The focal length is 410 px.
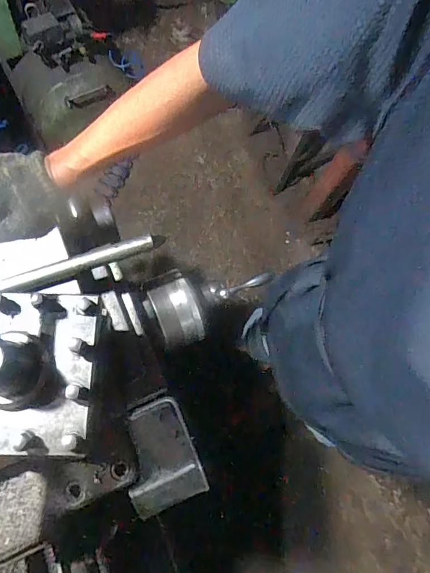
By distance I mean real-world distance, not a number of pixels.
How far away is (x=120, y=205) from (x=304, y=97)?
129.0cm

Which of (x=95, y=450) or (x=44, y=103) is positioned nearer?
(x=95, y=450)

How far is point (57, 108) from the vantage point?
1096 millimetres

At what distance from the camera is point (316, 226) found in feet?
5.063

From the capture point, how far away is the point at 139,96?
37.8cm

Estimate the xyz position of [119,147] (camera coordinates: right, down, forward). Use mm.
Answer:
(-103, -151, 419)

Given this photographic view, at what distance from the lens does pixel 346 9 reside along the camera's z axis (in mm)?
234

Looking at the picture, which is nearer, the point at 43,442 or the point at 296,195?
the point at 43,442

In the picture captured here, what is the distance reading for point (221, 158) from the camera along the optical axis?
62.13 inches

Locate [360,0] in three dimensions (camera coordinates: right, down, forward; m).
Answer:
(0.083, -0.164, 0.226)

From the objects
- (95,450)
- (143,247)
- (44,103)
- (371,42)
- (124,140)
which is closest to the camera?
(371,42)

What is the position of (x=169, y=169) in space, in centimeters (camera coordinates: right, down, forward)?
(-18.0, -46.0, 153.4)

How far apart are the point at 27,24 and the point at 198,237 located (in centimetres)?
86.4

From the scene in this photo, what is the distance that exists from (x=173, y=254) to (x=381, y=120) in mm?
1205

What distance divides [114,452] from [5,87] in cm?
129.4

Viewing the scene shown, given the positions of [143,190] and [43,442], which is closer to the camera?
[43,442]

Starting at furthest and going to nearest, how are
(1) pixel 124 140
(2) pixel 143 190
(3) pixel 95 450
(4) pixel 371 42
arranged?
(2) pixel 143 190 > (3) pixel 95 450 > (1) pixel 124 140 > (4) pixel 371 42

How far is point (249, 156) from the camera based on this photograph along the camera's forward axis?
1.600m

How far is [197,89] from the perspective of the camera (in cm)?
34.7

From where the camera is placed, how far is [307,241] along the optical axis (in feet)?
5.057

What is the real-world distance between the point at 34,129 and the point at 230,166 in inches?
29.91

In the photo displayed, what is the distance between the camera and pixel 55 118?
1127 millimetres

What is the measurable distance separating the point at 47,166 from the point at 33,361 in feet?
0.798
